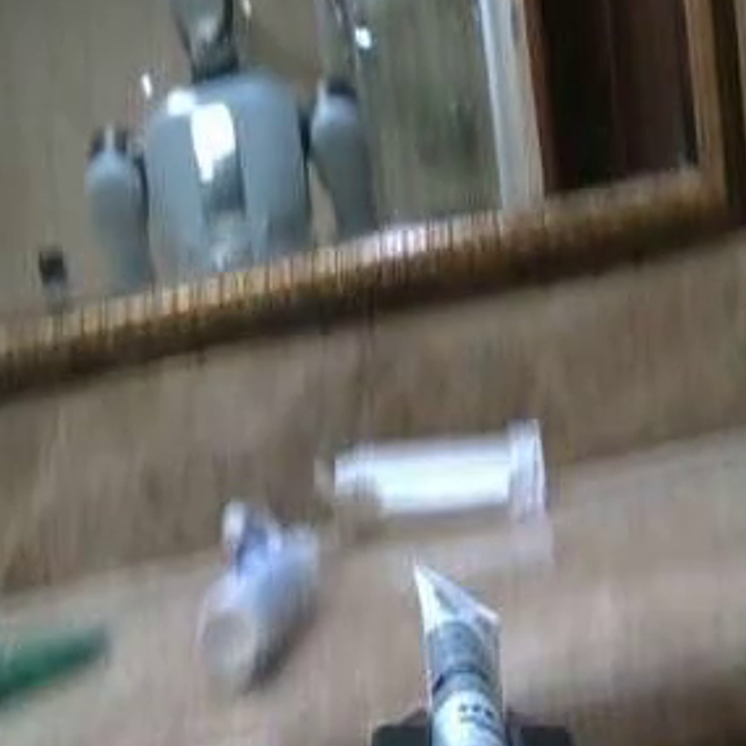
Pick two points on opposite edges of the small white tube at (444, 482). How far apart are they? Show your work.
Actual size ≈ 17.6 cm
Edges: (331, 499), (544, 468)
Size in the image = √((544 − 331)² + (499 − 468)²) = 215 px
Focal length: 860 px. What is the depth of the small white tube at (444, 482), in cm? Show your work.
Distance from the camera = focal length × actual size / size in the image = 860 × 17.6 / 215 = 70.4 cm
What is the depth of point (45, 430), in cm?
72.9
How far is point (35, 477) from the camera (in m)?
0.732
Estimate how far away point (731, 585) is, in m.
0.433
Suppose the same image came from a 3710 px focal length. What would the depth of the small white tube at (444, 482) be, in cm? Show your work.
Distance from the camera = focal length × actual size / size in the image = 3710 × 17.6 / 215 = 303.7 cm
